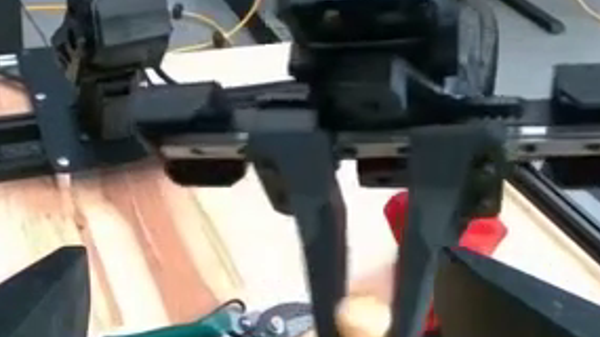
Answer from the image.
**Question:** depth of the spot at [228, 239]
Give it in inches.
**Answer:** 22.6 in.

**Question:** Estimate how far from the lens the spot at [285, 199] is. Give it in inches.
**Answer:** 10.1 in.

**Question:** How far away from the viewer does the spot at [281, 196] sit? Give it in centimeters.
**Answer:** 25.6 cm.

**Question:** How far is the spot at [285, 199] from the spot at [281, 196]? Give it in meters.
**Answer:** 0.002 m.

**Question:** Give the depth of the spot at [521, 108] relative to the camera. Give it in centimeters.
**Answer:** 24.3 cm.

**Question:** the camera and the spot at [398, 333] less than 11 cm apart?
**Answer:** No.

